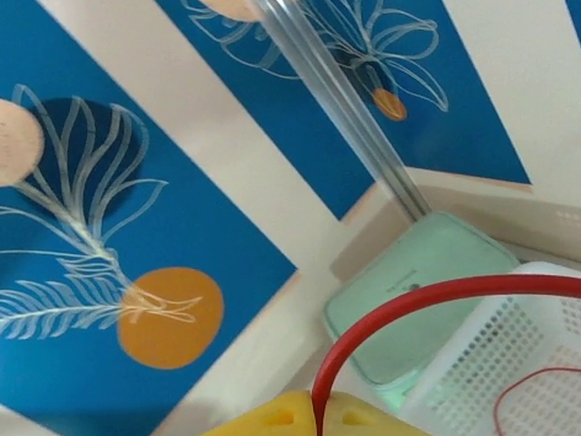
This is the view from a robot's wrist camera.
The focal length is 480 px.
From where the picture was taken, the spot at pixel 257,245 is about 76cm away.
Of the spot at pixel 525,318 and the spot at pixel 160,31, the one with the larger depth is the spot at pixel 160,31.
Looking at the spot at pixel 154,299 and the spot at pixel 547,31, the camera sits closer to the spot at pixel 547,31.
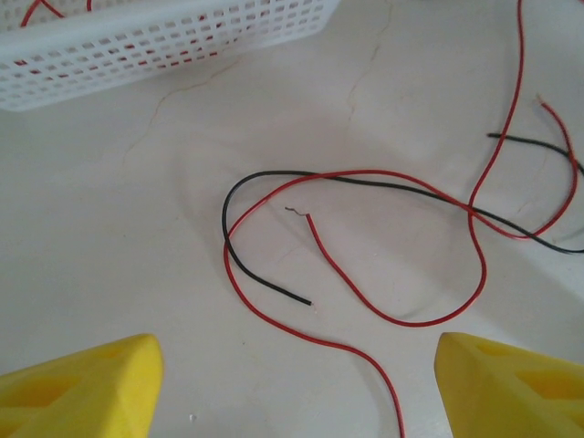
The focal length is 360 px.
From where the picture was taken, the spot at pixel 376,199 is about 28cm away.
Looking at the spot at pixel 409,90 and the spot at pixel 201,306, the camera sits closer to the spot at pixel 201,306.
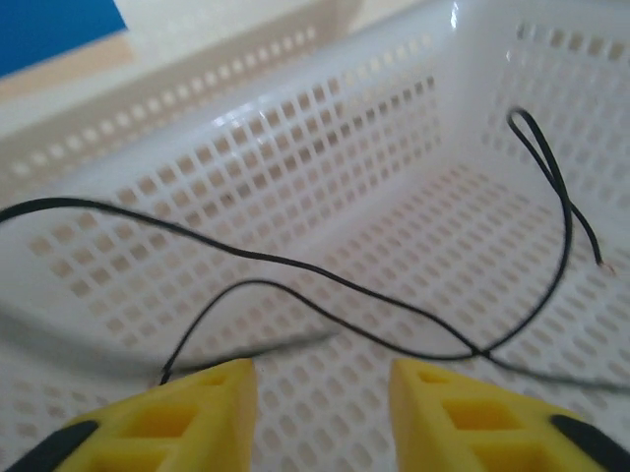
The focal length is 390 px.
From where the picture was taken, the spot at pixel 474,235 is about 24cm away.
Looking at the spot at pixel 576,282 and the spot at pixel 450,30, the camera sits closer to the spot at pixel 576,282.
